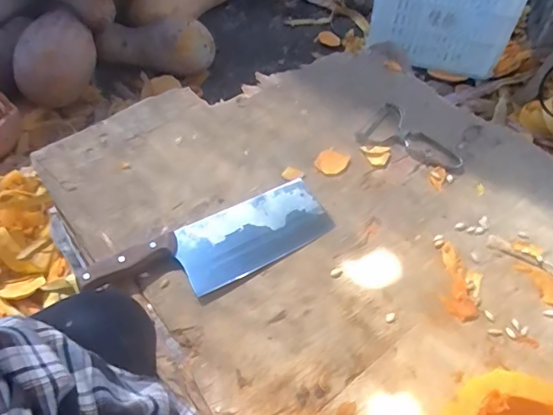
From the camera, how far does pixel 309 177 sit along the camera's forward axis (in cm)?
68.2

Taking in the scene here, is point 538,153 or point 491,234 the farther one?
point 538,153

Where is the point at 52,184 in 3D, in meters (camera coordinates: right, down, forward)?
(-0.309, -0.032, 0.660)

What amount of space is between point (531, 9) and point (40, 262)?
1631 millimetres

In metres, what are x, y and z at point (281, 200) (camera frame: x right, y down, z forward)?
(0.007, -0.010, 0.651)

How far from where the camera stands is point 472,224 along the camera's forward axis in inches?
25.66

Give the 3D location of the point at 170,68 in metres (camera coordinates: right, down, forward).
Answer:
(-0.282, -0.371, 1.291)

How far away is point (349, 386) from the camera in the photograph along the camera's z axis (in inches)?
20.11

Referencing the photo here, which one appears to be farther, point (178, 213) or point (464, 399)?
point (178, 213)

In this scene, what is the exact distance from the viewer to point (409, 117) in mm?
761

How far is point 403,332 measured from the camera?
1.808 feet

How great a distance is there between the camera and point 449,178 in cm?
70.2

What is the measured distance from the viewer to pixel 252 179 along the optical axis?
26.38 inches

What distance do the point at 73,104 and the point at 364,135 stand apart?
843 millimetres

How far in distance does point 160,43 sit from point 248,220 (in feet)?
2.586

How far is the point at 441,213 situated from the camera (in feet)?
2.167

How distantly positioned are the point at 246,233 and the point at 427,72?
97.9 centimetres

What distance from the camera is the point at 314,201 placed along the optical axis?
0.659 metres

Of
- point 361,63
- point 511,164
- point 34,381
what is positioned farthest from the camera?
point 361,63

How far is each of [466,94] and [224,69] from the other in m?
0.653

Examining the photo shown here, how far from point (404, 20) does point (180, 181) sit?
94.6 cm

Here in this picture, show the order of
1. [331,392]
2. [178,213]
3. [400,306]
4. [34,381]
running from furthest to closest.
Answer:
[178,213], [400,306], [331,392], [34,381]

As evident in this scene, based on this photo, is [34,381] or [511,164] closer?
[34,381]
